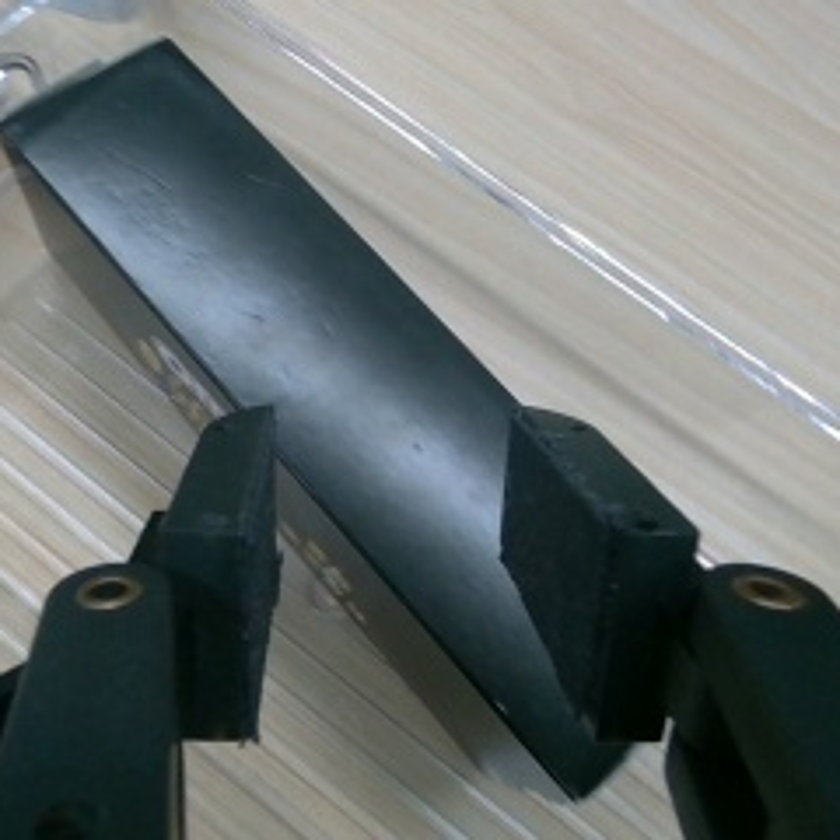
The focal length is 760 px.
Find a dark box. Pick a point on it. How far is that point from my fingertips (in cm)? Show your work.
Where the fingertips would meet: pixel (388, 463), depth ~ 11.2 cm
Dark box: pixel (253, 302), depth ~ 16.3 cm
Ahead = object depth - fingertip depth = 16.3 - 11.2 = 5.1 cm
Right of the fingertips ~ -2.5 cm
Down from the fingertips ~ -3.1 cm
Distance = sqrt(ahead**2 + right**2 + down**2) = sqrt(5.1**2 + (-2.5)**2 + (-3.1)**2) = 6.5 cm
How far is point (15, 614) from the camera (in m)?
0.189
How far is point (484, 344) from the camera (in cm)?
23.3
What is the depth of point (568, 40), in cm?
28.5
